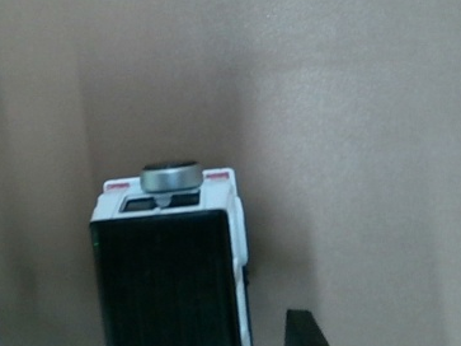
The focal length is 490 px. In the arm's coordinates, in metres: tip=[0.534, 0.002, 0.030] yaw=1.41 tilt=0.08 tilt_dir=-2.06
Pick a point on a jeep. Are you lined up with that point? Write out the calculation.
Jeep: at (175, 325)
Where the gripper would land: (146, 322)
Offset right in the picture ≈ 0.011 m
Offset up in the picture ≈ 0.007 m
Picture right, in the arm's axes = (cos(yaw), sin(yaw)) = (cos(1.41), sin(1.41)) = (0.160, 0.987)
Picture up, in the arm's axes = (-sin(yaw), cos(yaw)) = (-0.987, 0.160)
Move = offset right * picture right + offset up * picture up = 0.011 * (0.160, 0.987) + 0.007 * (-0.987, 0.160) = (-0.005, 0.012) m
Target = tip + move = (0.534, 0.002) + (-0.005, 0.012) = (0.529, 0.014) m
Length of the move = sqrt((-0.005)^2 + 0.012^2) = 0.013 m
Lined up (within 0.02 m)? 0.013 < 0.02, so yes
